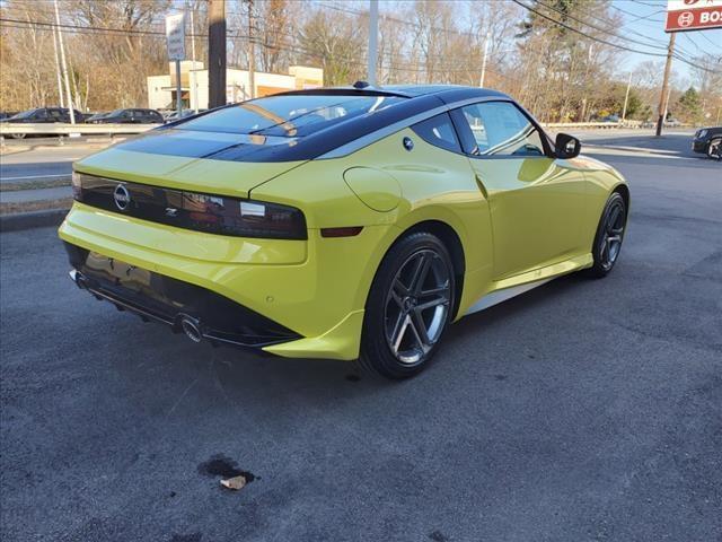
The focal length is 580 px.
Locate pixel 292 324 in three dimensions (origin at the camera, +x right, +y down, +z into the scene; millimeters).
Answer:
(-295, 232, 2500)

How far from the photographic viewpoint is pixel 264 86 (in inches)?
1900

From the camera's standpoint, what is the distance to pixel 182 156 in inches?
107

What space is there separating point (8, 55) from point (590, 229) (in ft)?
157

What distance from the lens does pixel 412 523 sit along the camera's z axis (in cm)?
208

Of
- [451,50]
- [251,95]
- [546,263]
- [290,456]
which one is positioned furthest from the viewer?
[451,50]

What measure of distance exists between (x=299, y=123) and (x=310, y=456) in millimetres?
1686

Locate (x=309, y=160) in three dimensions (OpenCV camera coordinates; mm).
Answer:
(-226, -484, 2543)

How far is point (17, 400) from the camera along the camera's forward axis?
9.43 ft

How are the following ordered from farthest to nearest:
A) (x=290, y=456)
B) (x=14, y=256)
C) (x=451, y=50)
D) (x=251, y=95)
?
(x=451, y=50)
(x=251, y=95)
(x=14, y=256)
(x=290, y=456)

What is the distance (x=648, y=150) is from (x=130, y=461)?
26773 millimetres

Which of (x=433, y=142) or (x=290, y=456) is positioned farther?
(x=433, y=142)

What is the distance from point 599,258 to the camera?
4.95 metres

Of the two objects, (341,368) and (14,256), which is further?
(14,256)

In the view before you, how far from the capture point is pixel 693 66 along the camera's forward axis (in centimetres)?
5166

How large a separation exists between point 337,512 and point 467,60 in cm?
5861

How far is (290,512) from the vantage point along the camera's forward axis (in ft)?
6.97

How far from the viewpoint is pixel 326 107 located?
3.33 m

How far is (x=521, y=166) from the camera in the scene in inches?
147

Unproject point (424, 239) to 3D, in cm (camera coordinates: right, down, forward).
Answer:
(33, -16, 296)

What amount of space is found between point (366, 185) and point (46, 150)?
2043 cm

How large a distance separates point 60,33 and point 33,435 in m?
40.2
